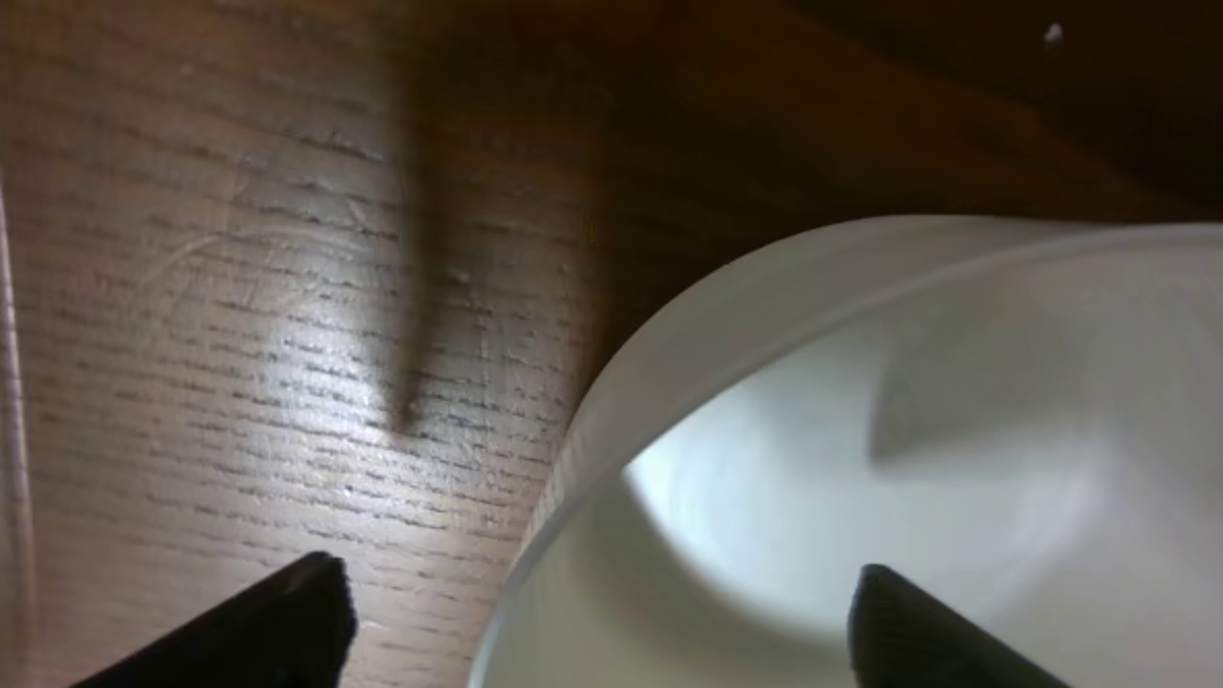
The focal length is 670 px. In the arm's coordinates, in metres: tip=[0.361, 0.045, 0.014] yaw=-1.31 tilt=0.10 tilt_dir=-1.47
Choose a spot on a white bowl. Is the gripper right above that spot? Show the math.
White bowl: pixel (938, 395)
Going straight down, the gripper lands at: (575, 504)
Error right in the picture ≈ 0.062 m
Error up in the picture ≈ 0.020 m
Picture right, in the arm's axes = (cos(yaw), sin(yaw)) = (cos(-1.31), sin(-1.31)) = (0.258, -0.966)
Picture up, in the arm's axes = (-sin(yaw), cos(yaw)) = (0.966, 0.258)
Move = error right × picture right + error up × picture up = 0.062 × (0.258, -0.966) + 0.020 × (0.966, 0.258) = (0.035, -0.055) m
New position = tip + move = (0.361, 0.045) + (0.035, -0.055) = (0.396, -0.010) m
Distance to move = √(0.035² + (-0.055)²) = 0.065 m
Lined up (within 0.02 m)? 0.065 ≥ 0.02, so no
